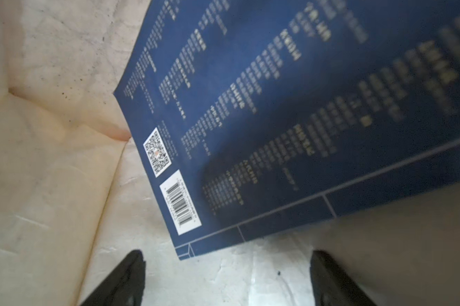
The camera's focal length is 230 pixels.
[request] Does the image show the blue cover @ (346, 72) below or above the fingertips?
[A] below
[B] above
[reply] B
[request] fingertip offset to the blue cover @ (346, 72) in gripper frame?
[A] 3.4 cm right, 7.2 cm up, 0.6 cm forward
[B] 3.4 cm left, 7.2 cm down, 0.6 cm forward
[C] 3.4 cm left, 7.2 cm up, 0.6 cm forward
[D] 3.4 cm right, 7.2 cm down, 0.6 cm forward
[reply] A
